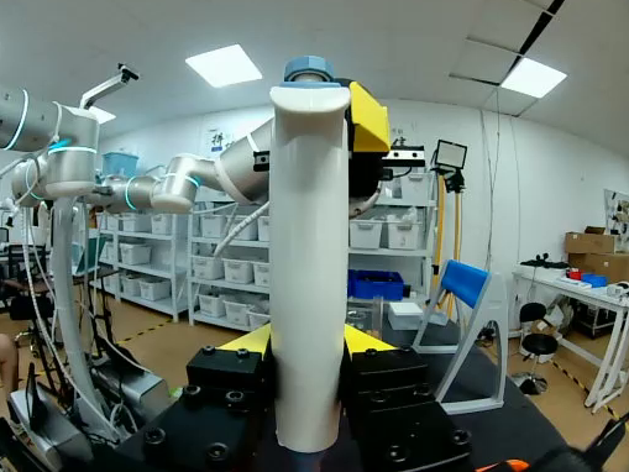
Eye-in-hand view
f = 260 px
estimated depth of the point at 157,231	2.55 m
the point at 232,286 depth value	2.37 m
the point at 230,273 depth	2.42 m
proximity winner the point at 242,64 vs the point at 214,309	the point at 242,64
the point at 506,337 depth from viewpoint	0.33 m
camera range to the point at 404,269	2.62 m
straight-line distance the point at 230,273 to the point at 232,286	0.13 m
